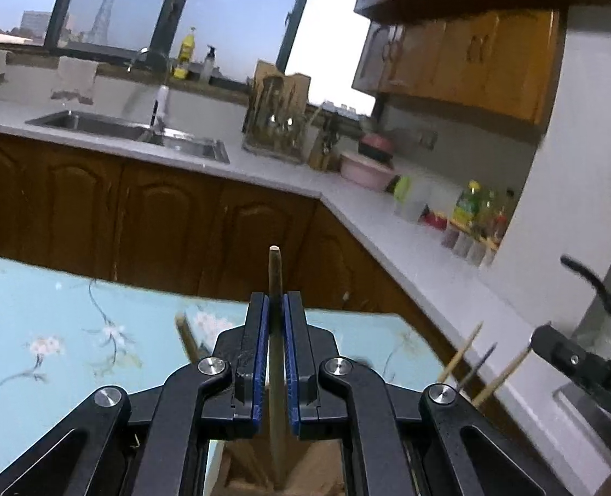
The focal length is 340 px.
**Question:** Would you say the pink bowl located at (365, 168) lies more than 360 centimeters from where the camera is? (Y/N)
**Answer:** N

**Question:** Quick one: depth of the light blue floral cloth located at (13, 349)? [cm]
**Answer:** 26.2 centimeters

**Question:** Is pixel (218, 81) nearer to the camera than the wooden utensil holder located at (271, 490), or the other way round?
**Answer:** the wooden utensil holder located at (271, 490)

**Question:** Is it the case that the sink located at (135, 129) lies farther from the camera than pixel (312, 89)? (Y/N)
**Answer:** N

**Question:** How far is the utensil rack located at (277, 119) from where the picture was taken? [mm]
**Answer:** 1414 millimeters

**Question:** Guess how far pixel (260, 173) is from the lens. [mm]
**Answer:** 1190 millimeters

